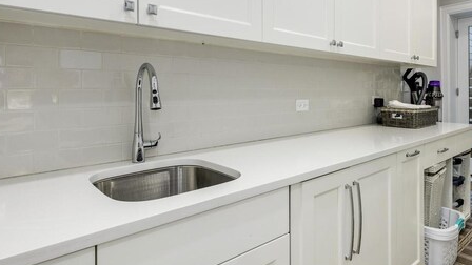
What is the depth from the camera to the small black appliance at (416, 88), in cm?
289.1
